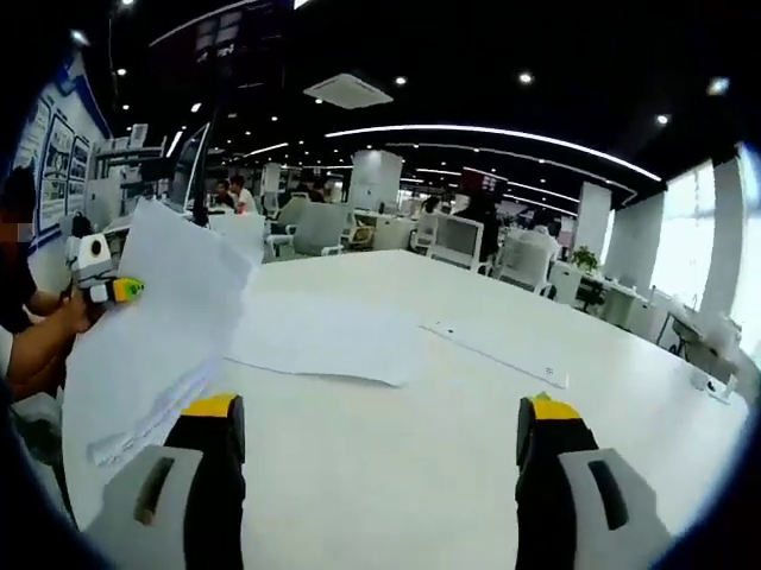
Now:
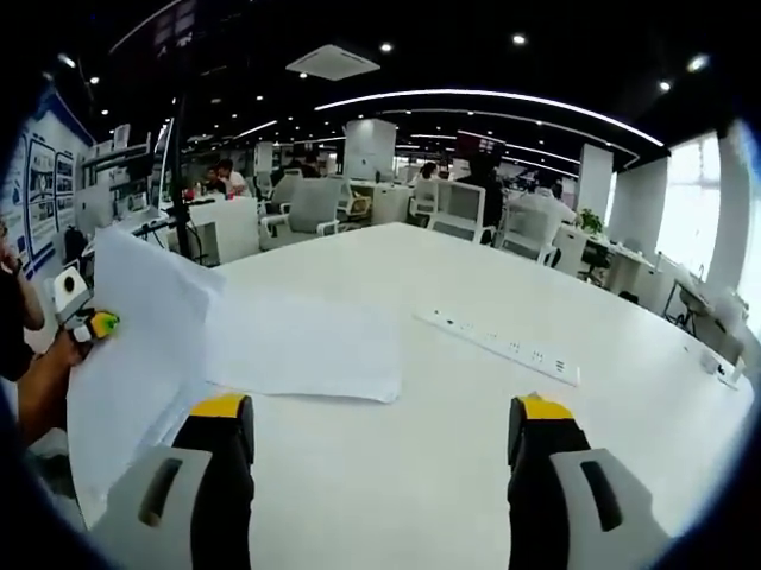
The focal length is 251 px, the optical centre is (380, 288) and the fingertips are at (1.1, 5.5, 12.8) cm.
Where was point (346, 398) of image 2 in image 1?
[361, 381]
